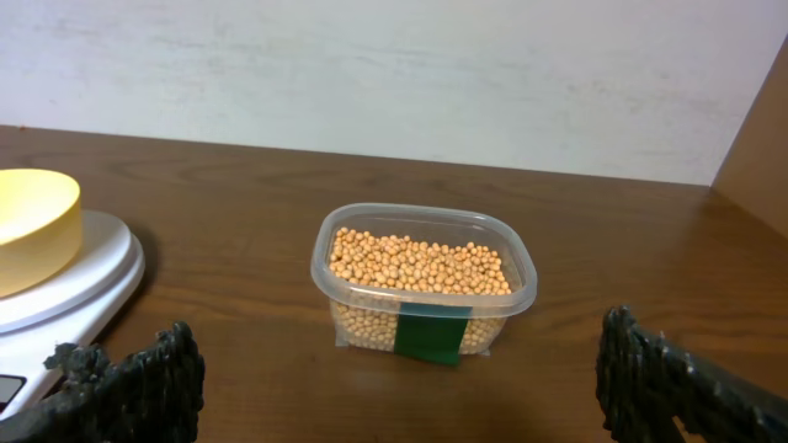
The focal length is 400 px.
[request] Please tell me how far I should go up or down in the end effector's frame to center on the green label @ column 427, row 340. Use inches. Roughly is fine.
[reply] 5 down
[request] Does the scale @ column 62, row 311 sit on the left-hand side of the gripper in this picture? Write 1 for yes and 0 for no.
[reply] 1
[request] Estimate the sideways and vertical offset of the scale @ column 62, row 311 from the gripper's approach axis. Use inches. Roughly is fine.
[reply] 9 left; 4 down
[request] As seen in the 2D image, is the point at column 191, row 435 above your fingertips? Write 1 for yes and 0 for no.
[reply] 0
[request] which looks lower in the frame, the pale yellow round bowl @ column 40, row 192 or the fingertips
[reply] the fingertips
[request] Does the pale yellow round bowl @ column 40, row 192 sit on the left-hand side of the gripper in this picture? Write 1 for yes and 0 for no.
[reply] 1
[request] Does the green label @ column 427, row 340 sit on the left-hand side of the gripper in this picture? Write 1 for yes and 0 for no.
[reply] 0
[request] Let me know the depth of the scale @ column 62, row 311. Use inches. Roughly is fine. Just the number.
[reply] 10
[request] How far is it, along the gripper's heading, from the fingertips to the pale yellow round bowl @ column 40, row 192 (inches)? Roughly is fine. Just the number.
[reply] 9
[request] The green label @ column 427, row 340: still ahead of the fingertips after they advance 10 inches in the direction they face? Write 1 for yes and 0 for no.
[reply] 0
